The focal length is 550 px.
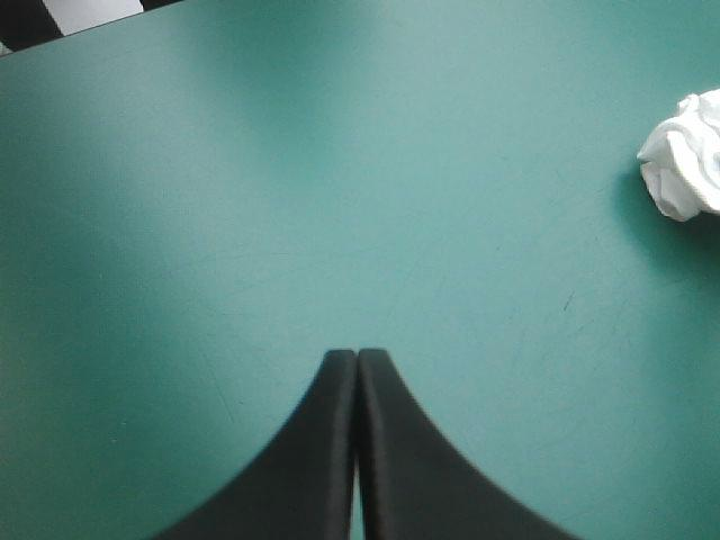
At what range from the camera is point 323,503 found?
0.213 ft

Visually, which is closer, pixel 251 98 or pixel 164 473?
pixel 164 473

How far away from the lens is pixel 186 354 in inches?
17.91

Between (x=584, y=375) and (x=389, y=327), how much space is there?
16.6cm

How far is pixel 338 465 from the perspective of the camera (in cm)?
7.5

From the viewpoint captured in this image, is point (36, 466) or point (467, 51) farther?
point (467, 51)

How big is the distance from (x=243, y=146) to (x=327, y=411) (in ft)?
1.619

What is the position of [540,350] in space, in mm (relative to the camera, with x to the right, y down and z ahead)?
(157, 92, 475)

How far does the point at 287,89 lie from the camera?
593mm

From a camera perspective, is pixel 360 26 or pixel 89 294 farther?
pixel 360 26

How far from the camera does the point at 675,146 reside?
1.652 ft

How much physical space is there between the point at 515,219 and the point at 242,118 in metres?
0.292

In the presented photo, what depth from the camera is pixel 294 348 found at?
1.516 ft

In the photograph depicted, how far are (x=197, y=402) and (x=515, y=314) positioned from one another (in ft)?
0.905

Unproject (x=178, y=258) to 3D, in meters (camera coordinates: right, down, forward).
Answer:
(-0.157, 0.014, 0.495)

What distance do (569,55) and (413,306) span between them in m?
0.365

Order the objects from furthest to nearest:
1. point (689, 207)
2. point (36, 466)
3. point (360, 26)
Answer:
point (360, 26), point (689, 207), point (36, 466)

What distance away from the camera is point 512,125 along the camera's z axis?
0.588 meters

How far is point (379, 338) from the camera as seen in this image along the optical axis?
0.471 meters

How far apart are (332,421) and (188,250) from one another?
0.438 metres

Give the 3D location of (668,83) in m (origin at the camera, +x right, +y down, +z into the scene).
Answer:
(0.350, -0.177, 0.628)

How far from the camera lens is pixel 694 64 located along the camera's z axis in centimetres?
64.4

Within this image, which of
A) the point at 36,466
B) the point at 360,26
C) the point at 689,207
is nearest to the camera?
the point at 36,466
